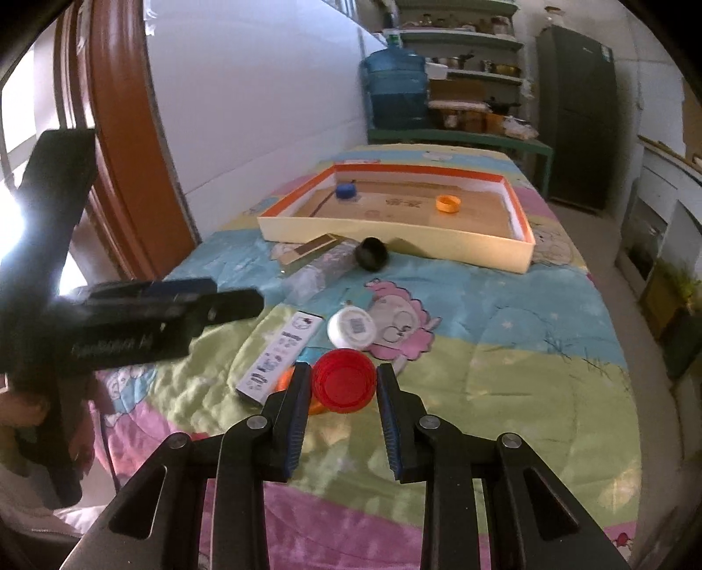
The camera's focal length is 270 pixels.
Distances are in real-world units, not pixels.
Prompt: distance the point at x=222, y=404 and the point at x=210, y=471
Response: 10.7 cm

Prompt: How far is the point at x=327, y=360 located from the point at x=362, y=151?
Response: 73.6 cm

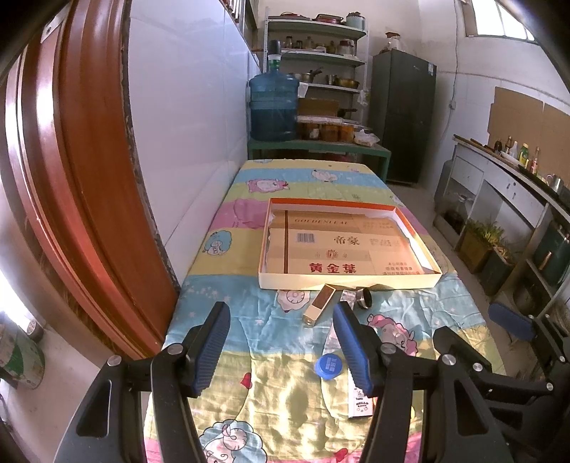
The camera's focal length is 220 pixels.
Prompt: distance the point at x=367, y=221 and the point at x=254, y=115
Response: 91.4 cm

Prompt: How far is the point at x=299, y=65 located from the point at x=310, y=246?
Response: 230.3 cm

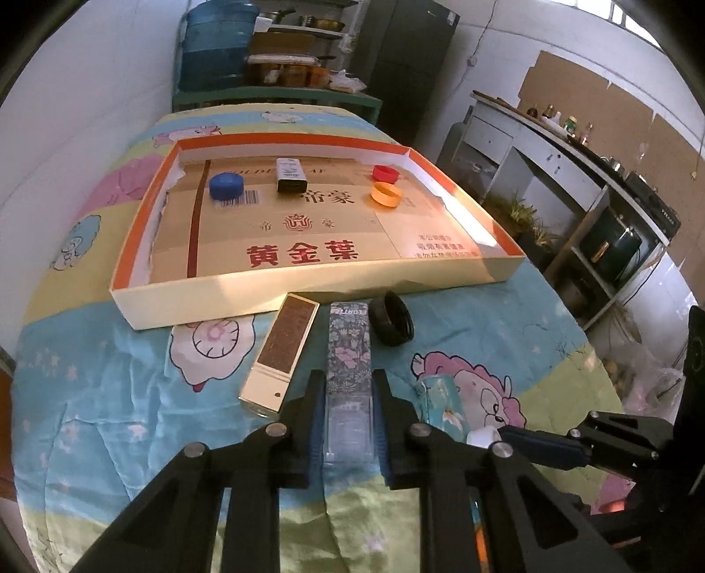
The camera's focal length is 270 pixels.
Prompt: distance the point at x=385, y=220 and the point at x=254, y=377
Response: 17.4 cm

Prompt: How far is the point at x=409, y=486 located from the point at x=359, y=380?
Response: 5.4 cm

